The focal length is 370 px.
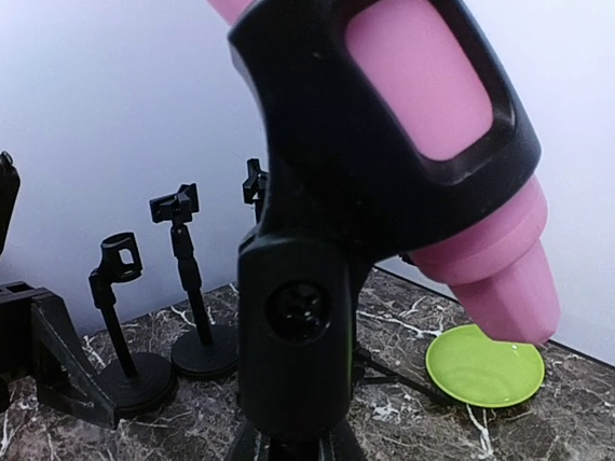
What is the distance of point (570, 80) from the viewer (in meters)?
0.350

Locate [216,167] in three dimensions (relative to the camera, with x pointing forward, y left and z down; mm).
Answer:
(660, 167, -116)

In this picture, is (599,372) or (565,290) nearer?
(599,372)

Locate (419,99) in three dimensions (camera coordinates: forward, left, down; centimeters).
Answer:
(5.1, -1.7, -1.9)

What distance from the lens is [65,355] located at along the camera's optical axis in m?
0.142

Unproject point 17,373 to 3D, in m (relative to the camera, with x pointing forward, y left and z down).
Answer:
(0.153, 0.163, 0.081)

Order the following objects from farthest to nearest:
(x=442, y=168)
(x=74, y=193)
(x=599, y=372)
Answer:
(x=74, y=193)
(x=599, y=372)
(x=442, y=168)

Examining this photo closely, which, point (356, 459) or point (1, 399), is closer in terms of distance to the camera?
point (356, 459)

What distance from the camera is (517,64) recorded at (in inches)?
15.79

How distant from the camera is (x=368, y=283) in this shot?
638mm

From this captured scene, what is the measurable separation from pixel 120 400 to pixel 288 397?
1.353 ft

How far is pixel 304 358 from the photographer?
6.2cm

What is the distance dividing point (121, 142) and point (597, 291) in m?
0.740

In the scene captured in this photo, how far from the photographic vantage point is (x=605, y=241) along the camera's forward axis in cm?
36.4

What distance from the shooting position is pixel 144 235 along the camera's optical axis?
0.602 metres

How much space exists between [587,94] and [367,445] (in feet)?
1.540

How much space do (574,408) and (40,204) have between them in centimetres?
78.3

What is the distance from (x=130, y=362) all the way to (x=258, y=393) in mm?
419

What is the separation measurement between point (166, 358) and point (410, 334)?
34.3cm

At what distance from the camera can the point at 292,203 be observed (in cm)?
6.0

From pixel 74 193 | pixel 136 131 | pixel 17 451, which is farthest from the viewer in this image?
pixel 136 131

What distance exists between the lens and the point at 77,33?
44.3 centimetres
